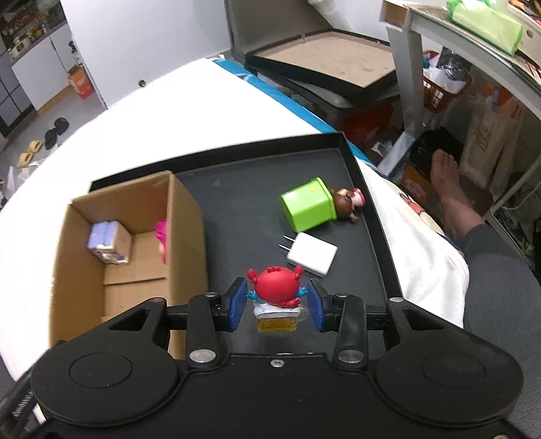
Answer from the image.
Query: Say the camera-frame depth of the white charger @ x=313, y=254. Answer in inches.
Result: 10.5 inches
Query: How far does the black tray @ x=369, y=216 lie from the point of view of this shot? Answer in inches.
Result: 11.5 inches
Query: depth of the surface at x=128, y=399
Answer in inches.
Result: 1.5 inches
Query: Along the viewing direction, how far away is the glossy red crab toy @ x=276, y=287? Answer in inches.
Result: 4.9 inches
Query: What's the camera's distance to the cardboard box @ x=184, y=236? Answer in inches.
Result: 8.7 inches
